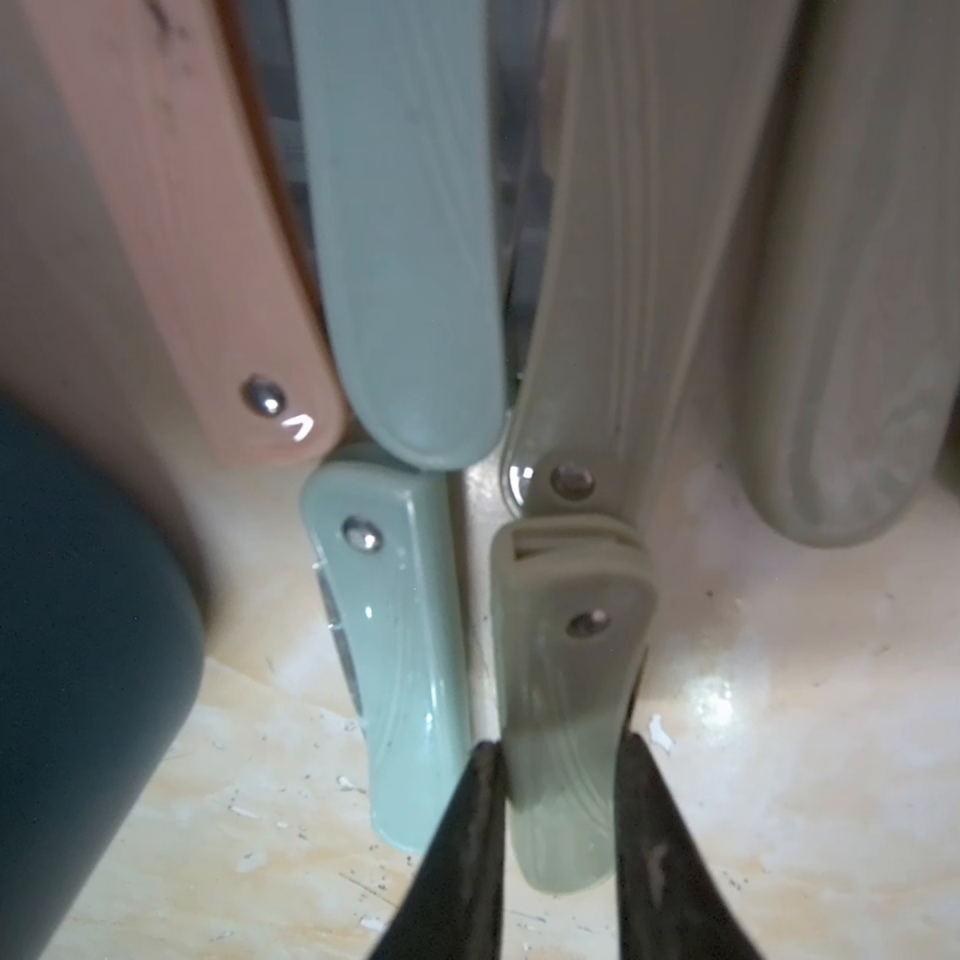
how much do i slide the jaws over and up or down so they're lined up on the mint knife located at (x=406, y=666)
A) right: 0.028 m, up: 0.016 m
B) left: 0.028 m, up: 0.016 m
B) left: 0.028 m, up: 0.016 m
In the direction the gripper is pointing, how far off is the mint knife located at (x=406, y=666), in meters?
0.008 m.
